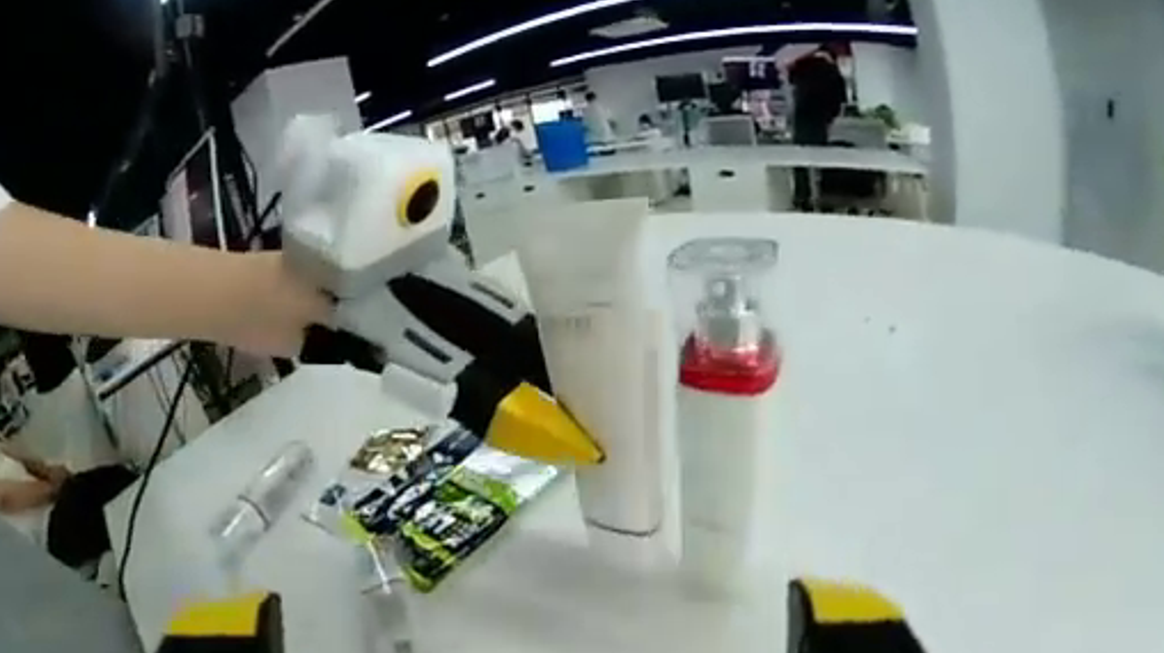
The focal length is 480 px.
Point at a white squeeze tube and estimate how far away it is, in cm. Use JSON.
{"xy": [576, 250], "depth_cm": 17.2}
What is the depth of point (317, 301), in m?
0.22
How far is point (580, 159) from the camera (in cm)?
275.3
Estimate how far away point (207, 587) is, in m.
0.28
